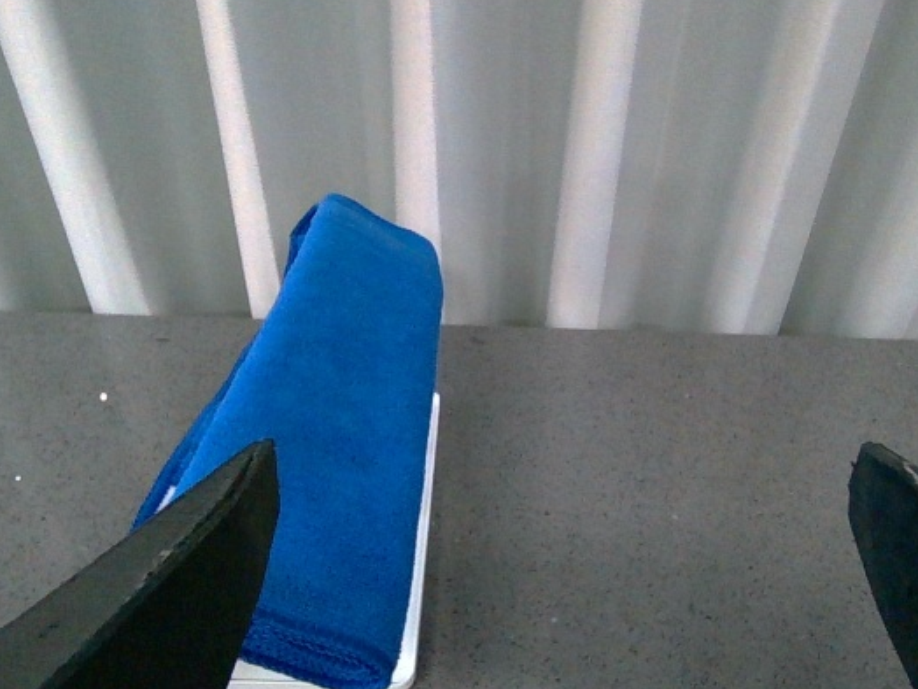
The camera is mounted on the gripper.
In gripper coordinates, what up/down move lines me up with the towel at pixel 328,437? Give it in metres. Down by 0.139 metres.
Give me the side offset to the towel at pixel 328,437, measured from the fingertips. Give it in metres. Left by 0.085 metres.
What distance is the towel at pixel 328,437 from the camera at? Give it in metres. 0.325 metres.
